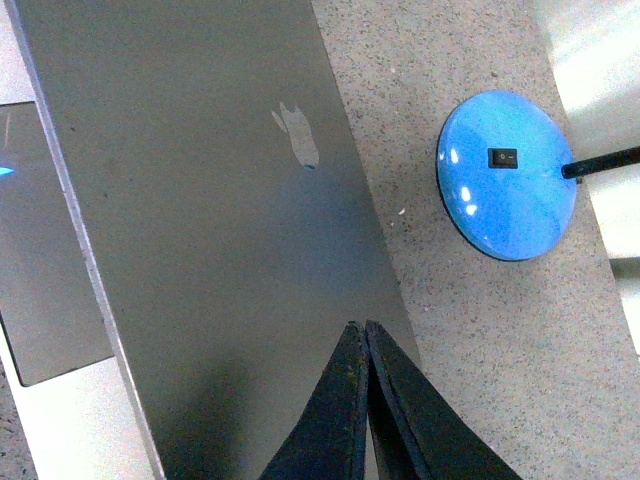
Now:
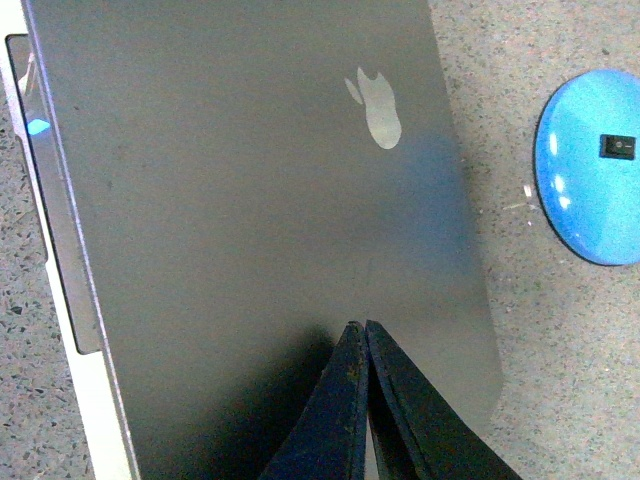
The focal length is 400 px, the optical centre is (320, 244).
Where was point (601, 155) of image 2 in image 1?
[490, 166]
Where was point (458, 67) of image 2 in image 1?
[359, 100]
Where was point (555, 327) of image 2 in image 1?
[471, 320]
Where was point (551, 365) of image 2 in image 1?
[471, 355]
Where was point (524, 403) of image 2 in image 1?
[448, 391]
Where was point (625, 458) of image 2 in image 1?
[547, 431]
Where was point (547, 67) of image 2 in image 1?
[442, 92]
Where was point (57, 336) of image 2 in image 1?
[2, 373]
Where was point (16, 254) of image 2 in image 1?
out of view
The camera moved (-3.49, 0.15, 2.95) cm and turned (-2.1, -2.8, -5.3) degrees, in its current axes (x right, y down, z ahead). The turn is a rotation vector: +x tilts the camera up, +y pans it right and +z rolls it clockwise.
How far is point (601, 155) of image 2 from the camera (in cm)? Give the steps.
Same point in image 1: (490, 166)
Lens distortion: small
With the camera's turn undone = (490, 166) rotated by (2.1, 2.8, 5.3) degrees = (522, 166)
Parallax in x = 522 - 601 = -79 px
Pixels from centre = 522 - 320 = 202 px
Depth = (focal length * move right - pixels from centre * move ahead) / parallax = (400 * (-3.49) - 202 * 2.95) / (-79) = (-1396 - 595.9) / (-79) = -1991.9 / (-79) = 25.2 cm
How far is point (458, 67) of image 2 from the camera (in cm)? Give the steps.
Same point in image 1: (359, 100)
Lens distortion: small
With the camera's turn undone = (359, 100) rotated by (2.1, 2.8, 5.3) degrees = (394, 87)
Parallax in x = 394 - 458 = -64 px
Pixels from centre = 394 - 320 = 74 px
Depth = (focal length * move right - pixels from centre * move ahead) / parallax = (400 * (-3.49) - 74 * 2.95) / (-64) = (-1396 - 218.3) / (-64) = -1614.3 / (-64) = 25.2 cm
